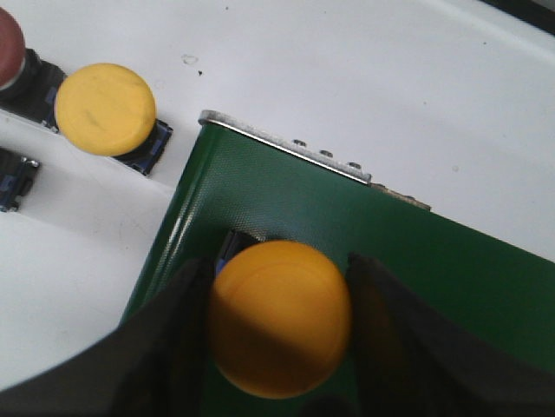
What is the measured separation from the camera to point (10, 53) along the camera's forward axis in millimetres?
168

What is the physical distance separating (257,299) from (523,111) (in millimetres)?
264

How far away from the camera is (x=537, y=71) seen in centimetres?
29.8

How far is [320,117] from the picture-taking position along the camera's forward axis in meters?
0.27

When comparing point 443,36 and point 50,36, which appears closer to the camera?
point 50,36

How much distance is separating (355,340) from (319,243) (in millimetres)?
74

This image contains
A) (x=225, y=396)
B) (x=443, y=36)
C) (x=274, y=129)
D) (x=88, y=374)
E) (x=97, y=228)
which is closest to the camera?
(x=88, y=374)

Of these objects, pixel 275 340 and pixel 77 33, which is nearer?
pixel 275 340

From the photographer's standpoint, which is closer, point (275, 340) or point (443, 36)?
point (275, 340)

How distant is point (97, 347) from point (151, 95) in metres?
0.12

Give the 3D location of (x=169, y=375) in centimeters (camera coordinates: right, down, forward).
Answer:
(-2.0, 3.5, 8.0)

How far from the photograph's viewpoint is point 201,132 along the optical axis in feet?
0.62

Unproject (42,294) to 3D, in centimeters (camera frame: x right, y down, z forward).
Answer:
(-12.7, 5.7, 23.0)

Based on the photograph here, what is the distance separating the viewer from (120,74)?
0.571ft

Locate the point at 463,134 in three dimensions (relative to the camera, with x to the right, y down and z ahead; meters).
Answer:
(0.123, -0.036, 0.283)

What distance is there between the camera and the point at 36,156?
0.776ft

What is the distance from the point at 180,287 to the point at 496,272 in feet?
0.53

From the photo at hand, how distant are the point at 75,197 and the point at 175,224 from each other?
0.09m

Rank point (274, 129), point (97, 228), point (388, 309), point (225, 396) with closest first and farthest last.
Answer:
point (388, 309) < point (225, 396) < point (97, 228) < point (274, 129)

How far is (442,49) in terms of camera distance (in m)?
0.29

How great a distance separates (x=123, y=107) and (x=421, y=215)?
0.455ft

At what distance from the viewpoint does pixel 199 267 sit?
0.12 metres

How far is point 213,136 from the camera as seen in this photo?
18.5 centimetres
